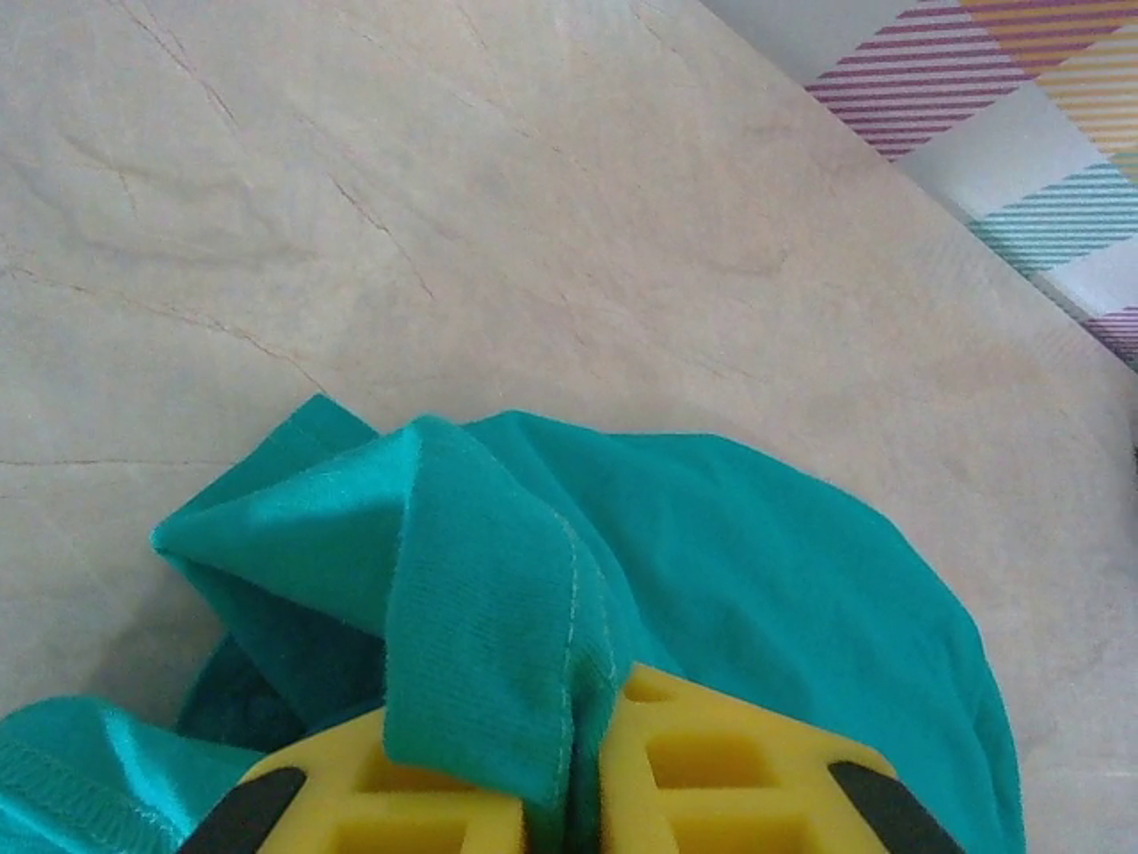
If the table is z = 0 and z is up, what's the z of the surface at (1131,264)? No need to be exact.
~0.04 meters

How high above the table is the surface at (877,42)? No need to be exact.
~0.04 meters

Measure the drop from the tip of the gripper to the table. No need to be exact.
~0.13 meters

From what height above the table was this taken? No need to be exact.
~0.21 meters

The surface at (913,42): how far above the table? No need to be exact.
~0.05 meters

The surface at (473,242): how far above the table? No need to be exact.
~0.00 meters

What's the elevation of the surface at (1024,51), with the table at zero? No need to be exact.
~0.08 meters

